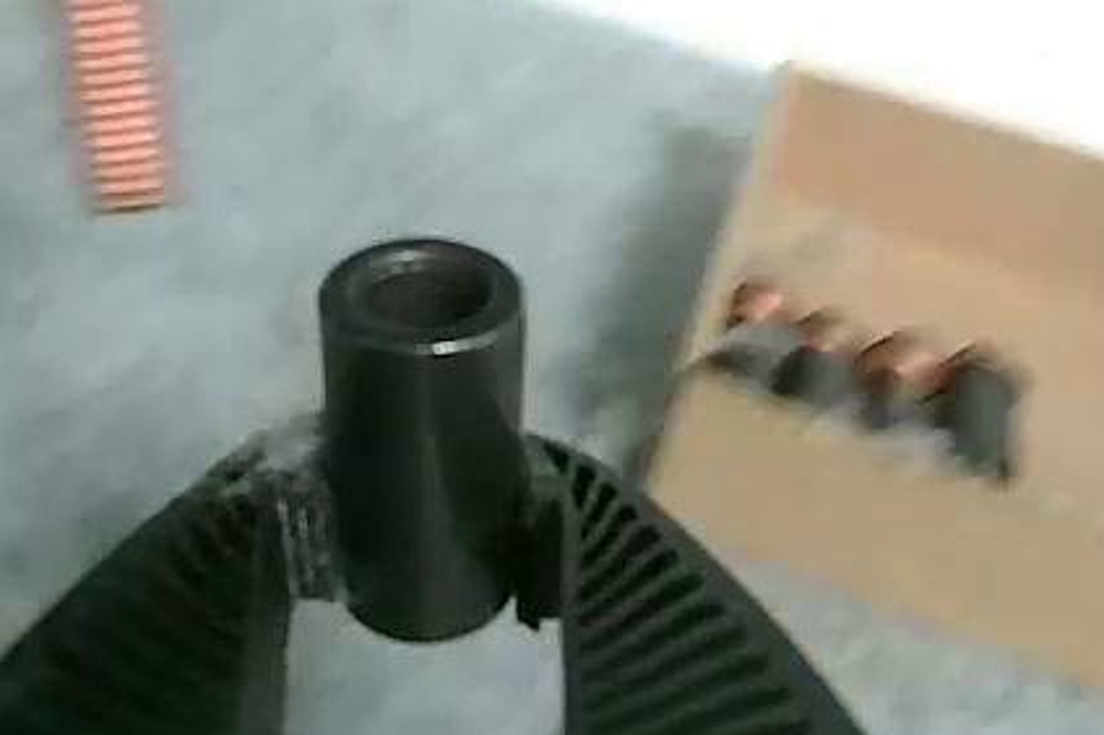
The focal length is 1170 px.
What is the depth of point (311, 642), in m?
0.218
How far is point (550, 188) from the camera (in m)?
0.353
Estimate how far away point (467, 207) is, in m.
0.338
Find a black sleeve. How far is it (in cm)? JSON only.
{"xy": [423, 413], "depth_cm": 10.4}
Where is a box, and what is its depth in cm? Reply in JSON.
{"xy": [925, 527], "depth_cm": 23.5}
